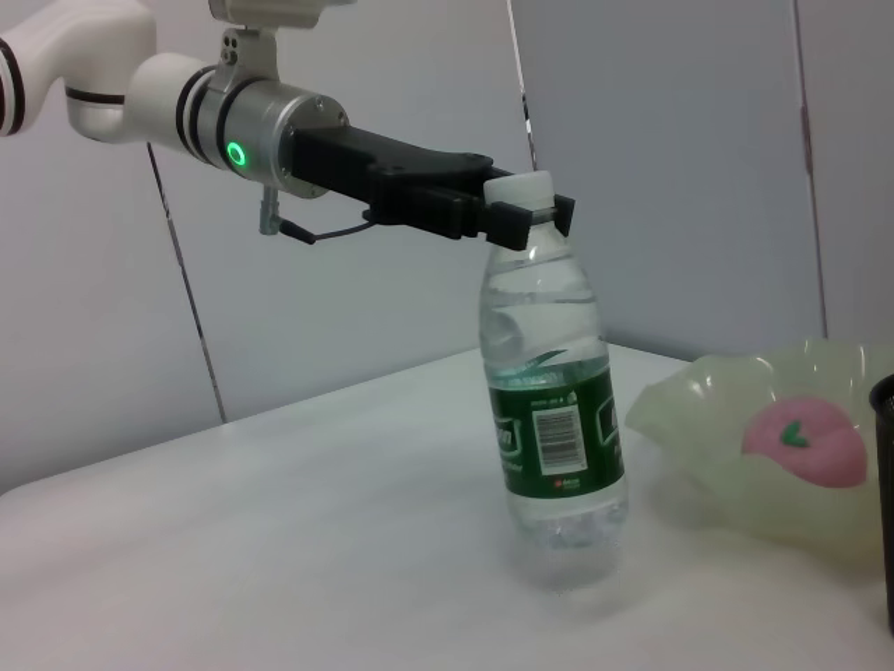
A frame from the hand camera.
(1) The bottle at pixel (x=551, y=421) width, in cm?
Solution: Probably around 6 centimetres.
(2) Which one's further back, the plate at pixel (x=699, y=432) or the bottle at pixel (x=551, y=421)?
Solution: My answer is the plate.
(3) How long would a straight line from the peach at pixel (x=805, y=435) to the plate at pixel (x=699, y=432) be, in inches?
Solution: Roughly 3 inches in a straight line.
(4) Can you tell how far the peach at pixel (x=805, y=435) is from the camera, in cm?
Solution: I'd estimate 46 centimetres.
